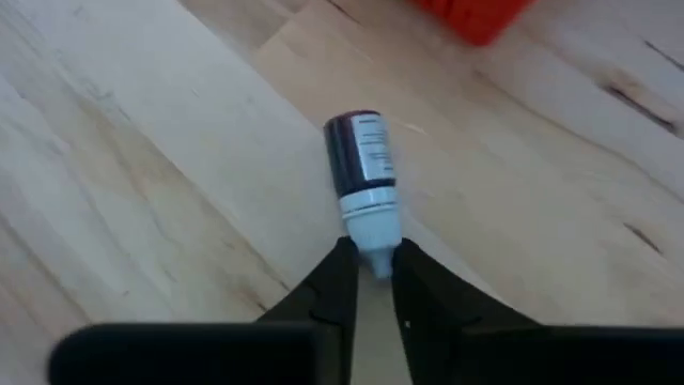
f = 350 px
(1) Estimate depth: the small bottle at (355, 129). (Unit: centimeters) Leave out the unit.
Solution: 10.0
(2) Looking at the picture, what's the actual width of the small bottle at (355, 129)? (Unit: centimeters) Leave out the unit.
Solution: 1.7
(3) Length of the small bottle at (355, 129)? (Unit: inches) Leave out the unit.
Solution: 1.9
